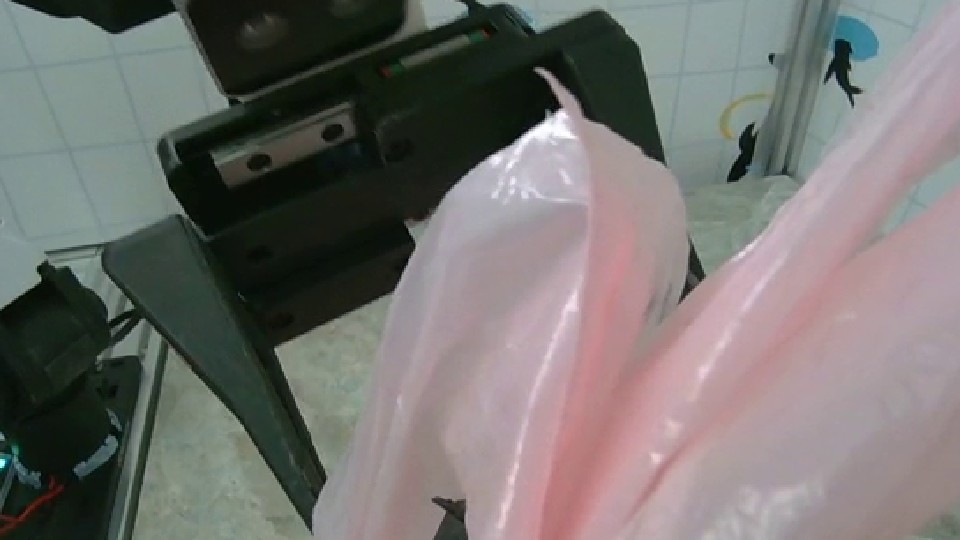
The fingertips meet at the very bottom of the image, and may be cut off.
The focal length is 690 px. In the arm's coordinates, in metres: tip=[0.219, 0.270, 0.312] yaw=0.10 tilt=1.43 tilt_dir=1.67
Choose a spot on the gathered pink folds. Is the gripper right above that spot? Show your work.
Gathered pink folds: pixel (607, 390)
Spot straight below the gripper: (485, 537)
Offset right in the image ≈ 0.016 m
Offset up in the image ≈ 0.008 m
Image right, in the arm's axes = (cos(yaw), sin(yaw)) = (cos(0.10), sin(0.10)) = (0.995, 0.100)
Image up, in the arm's axes = (-sin(yaw), cos(yaw)) = (-0.100, 0.995)
Move = offset right · image right + offset up · image up = 0.016 · (0.995, 0.100) + 0.008 · (-0.100, 0.995) = (0.015, 0.010) m
Goal = tip + move = (0.219, 0.270) + (0.015, 0.010) = (0.234, 0.280) m
Length of the move = √(0.015² + 0.010²) = 0.018 m
Lined up (within 0.02 m)? 0.018 < 0.02, so yes
